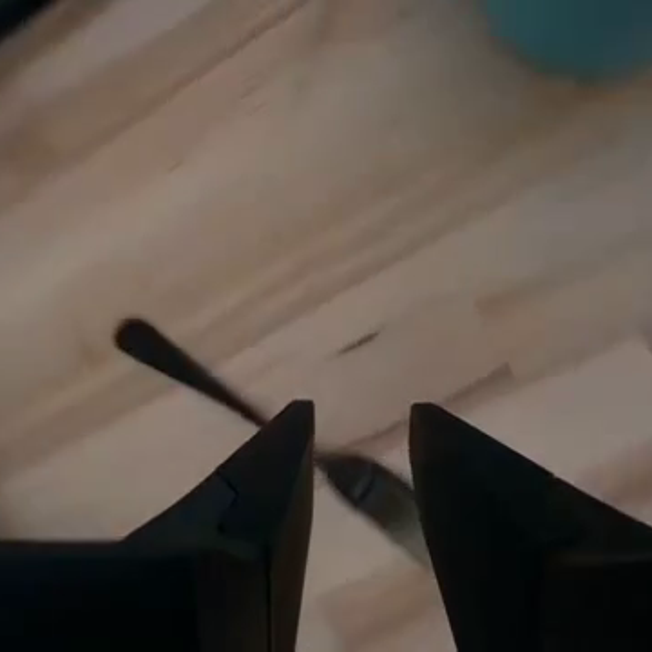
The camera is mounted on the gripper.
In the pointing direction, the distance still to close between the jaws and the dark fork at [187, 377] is 0.147 metres.
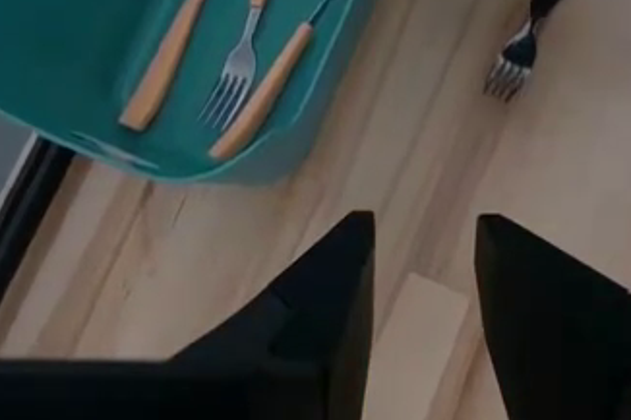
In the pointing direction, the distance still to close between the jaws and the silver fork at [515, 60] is 0.303 metres.
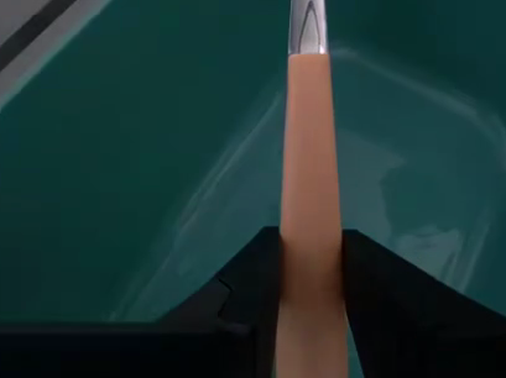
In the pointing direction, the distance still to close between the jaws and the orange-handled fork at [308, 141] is 0.006 metres.
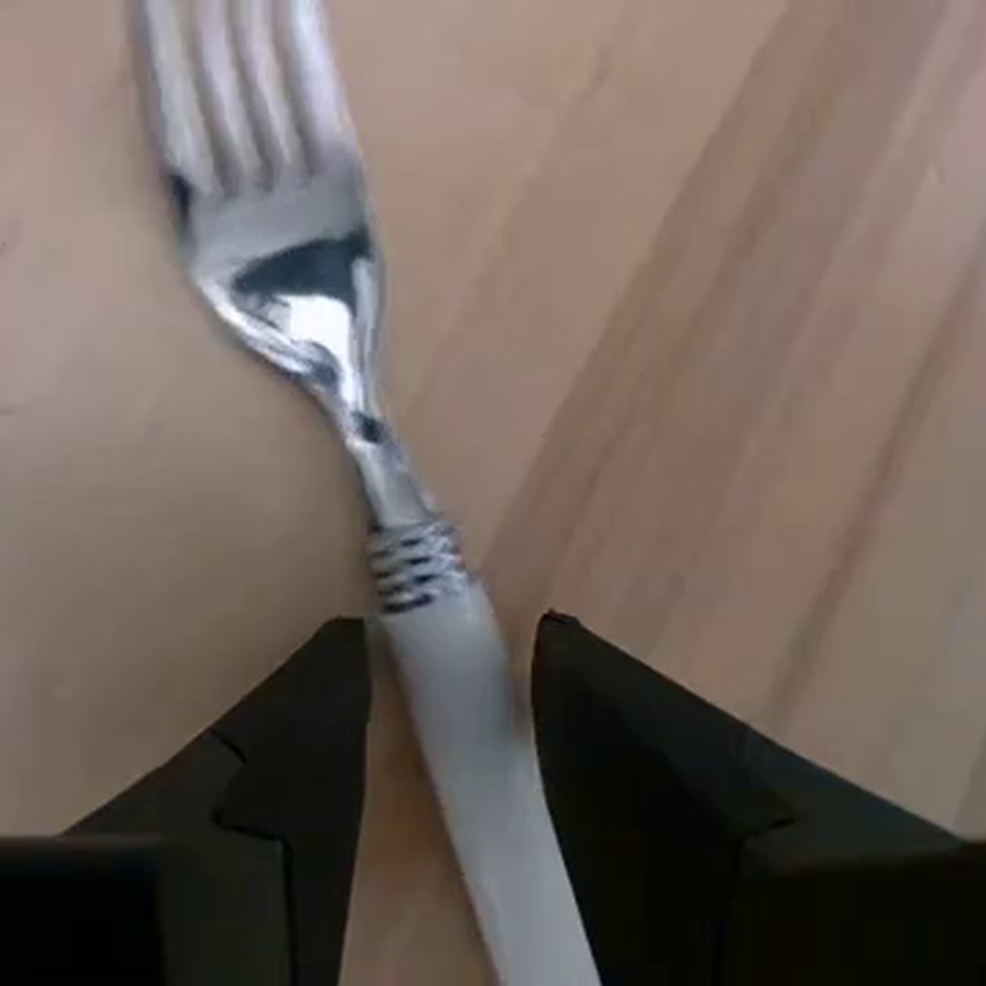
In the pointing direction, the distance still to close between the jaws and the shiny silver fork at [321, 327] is 0.009 metres.
